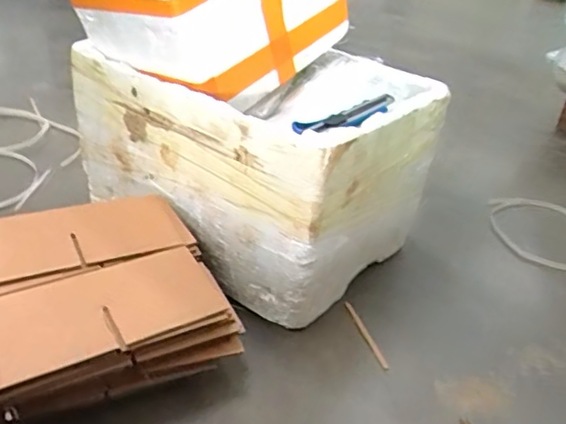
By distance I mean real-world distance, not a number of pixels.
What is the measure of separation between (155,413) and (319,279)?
270 mm

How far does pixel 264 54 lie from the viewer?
0.799m

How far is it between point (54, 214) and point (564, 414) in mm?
709

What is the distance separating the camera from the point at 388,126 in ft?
2.386

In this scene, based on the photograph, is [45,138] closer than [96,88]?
No

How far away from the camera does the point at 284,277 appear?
0.740 m

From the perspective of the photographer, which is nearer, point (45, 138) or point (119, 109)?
point (119, 109)

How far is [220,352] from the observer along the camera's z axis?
0.660 meters

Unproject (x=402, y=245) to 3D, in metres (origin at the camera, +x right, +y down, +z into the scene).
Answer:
(0.217, 0.061, 1.002)

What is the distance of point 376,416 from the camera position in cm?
67.8

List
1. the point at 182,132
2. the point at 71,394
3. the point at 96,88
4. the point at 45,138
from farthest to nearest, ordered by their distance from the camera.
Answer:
the point at 45,138
the point at 96,88
the point at 182,132
the point at 71,394

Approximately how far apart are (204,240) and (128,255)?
141mm

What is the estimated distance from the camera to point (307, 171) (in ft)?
2.129

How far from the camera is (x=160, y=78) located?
764mm

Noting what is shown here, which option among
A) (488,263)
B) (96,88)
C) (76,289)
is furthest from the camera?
(488,263)

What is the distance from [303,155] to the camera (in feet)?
2.102

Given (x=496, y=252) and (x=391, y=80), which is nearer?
(x=391, y=80)

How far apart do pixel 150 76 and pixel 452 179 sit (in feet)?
3.113

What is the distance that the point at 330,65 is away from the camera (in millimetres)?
909

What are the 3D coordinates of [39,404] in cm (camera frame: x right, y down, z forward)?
(-24.8, 19.6, 56.2)

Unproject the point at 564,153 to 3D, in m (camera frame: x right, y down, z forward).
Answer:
(0.757, -0.159, 1.484)

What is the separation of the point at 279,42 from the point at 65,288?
44.9 cm

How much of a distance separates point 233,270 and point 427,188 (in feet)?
2.037
